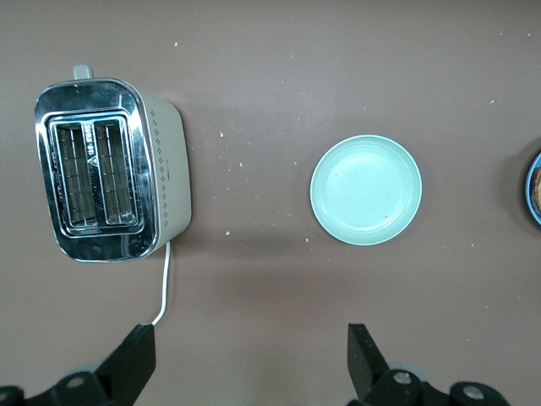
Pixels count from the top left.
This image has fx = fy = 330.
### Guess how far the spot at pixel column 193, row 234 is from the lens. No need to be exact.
0.63 m.

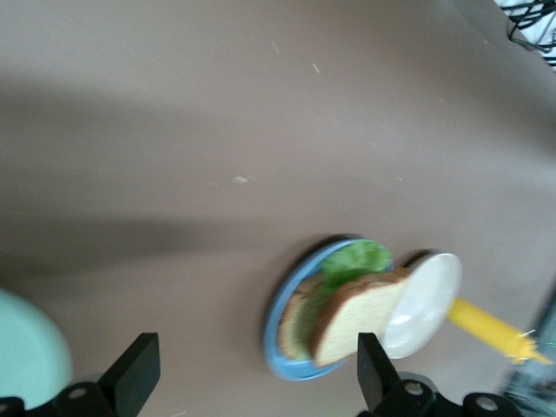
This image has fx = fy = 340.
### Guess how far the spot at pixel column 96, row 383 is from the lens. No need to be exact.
0.11 m.

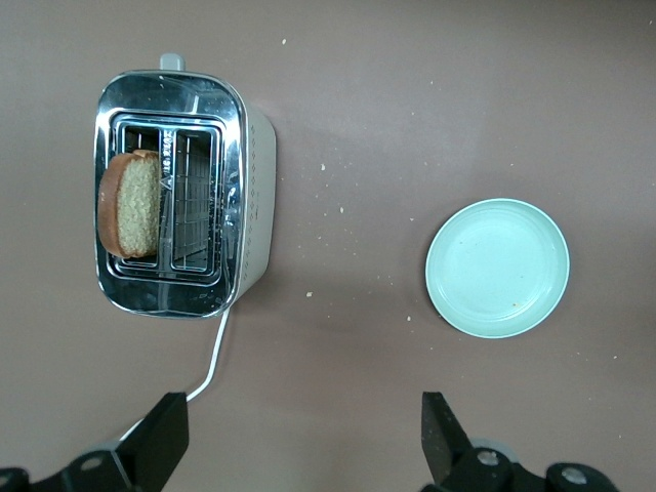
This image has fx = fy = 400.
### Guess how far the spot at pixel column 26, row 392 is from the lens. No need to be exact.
0.63 m.

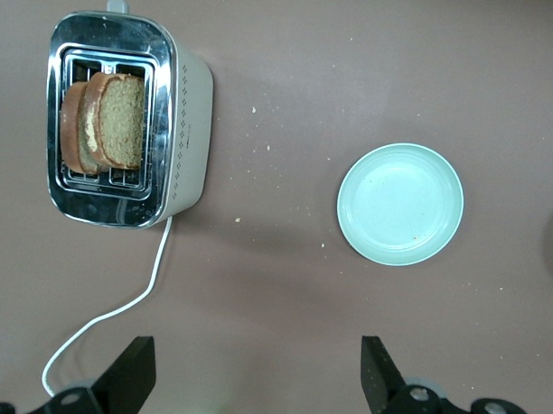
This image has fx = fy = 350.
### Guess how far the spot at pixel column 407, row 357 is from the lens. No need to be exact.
0.61 m.

